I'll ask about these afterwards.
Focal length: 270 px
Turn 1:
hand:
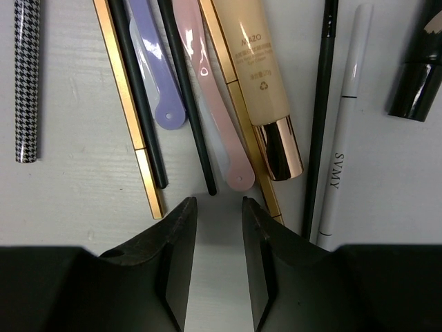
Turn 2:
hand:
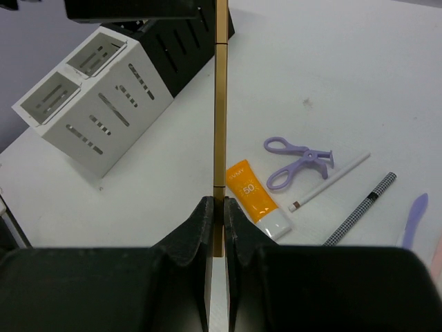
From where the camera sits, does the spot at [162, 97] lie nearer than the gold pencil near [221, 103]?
No.
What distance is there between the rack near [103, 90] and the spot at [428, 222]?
Approx. 0.435 metres.
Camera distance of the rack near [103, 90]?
Approx. 0.384 metres.
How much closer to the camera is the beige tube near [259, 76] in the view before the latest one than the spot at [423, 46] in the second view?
0.285 metres.
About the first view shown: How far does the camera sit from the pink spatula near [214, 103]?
Approx. 0.132 metres.
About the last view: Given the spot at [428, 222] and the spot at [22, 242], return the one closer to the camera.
The spot at [428, 222].
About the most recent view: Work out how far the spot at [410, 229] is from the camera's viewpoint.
Approx. 0.292 metres.
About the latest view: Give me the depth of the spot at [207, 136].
Approx. 0.434 metres.
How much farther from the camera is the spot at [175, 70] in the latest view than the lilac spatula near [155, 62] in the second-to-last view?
0.346 metres.
